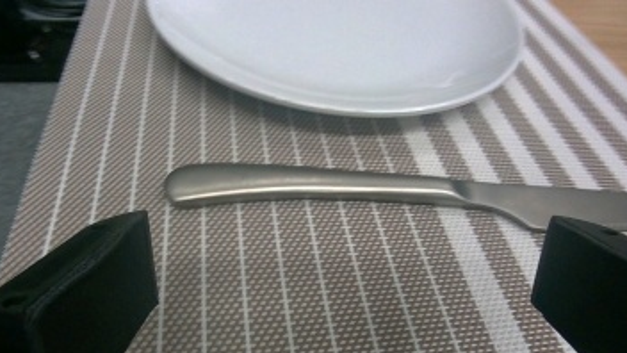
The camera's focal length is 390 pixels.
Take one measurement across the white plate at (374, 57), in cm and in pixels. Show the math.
Physical size ≈ 15.9 cm
Edges: (184, 57), (519, 57)
Size in pixels = 519 - 184 = 335 px
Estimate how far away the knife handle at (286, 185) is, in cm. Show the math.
Physical size ≈ 11.6 cm
Edges: (166, 185), (458, 185)
Size in pixels = 458 - 166 = 292 px
Distance = focal length · physical size / size in pixels = 390 · 11.6 / 292 = 15.5 cm
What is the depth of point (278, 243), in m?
0.137
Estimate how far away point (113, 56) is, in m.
0.192
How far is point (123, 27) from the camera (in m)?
0.207
